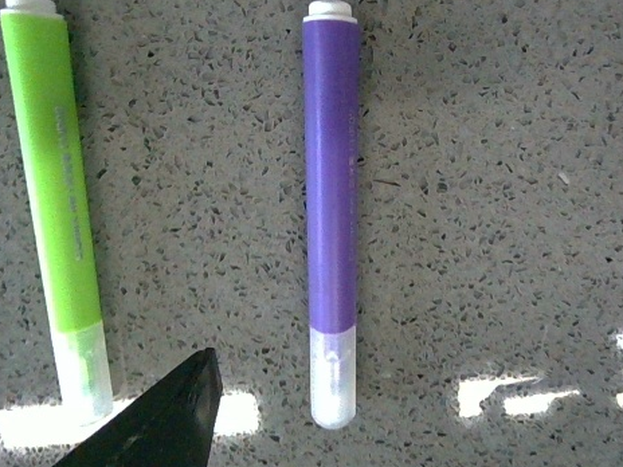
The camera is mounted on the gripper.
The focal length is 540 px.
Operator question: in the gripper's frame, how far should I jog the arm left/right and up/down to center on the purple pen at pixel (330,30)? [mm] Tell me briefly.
You'd move 22 millimetres to the left and 49 millimetres up.
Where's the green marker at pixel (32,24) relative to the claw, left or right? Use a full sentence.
With the gripper as reference, the green marker at pixel (32,24) sits to the left.
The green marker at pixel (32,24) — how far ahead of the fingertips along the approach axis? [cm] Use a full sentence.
Counting only the direction the gripper points, the green marker at pixel (32,24) is ahead of the jaw tips by 7.8 centimetres.
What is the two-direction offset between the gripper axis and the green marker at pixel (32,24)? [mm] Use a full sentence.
The gripper should go 103 millimetres to the left and 51 millimetres up.
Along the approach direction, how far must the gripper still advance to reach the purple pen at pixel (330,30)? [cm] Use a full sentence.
The gripper's remaining advance to be level with the purple pen at pixel (330,30) is 7.9 centimetres.
